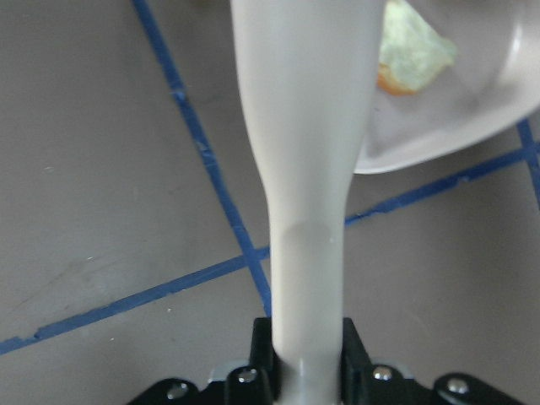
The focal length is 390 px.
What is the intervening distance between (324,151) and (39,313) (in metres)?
0.278

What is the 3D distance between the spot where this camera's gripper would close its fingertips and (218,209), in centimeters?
15.1

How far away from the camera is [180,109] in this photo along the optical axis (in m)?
0.278

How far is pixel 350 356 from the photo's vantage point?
0.128 m

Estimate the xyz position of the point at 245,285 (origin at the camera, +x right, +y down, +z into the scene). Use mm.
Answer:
(-21, 63, 302)

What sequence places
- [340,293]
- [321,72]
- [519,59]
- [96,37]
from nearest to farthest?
1. [321,72]
2. [340,293]
3. [96,37]
4. [519,59]

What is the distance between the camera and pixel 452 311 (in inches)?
12.60

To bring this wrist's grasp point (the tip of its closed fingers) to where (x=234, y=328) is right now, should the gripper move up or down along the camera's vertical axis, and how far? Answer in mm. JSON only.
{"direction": "down", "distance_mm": 40}

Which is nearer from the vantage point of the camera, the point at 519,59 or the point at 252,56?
the point at 252,56

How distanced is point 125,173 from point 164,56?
0.087 meters

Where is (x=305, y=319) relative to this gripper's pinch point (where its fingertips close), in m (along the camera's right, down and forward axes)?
(-0.002, -0.020, -0.034)

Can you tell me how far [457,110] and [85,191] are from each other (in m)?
0.281

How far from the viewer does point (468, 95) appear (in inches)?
11.59

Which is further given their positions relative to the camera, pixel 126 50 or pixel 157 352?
pixel 157 352

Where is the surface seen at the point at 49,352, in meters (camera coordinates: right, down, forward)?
(-0.170, 0.113, 0.297)

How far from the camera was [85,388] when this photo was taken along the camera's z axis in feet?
0.996

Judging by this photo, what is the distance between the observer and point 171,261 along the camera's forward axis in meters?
0.294

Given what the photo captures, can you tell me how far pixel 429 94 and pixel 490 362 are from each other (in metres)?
0.229

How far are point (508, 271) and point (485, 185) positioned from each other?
7.5 centimetres

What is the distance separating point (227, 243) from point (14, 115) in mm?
172

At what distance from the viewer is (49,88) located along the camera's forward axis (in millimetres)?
269

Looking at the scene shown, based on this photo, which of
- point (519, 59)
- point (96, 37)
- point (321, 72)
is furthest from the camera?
point (519, 59)

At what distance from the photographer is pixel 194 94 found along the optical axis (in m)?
0.277

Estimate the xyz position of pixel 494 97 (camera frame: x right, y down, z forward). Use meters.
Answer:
(0.169, -0.081, 0.296)

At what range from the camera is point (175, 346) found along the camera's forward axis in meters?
0.304

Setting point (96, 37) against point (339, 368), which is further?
point (96, 37)

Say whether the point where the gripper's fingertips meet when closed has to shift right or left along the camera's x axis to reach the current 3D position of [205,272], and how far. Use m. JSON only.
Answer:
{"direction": "left", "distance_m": 0.063}
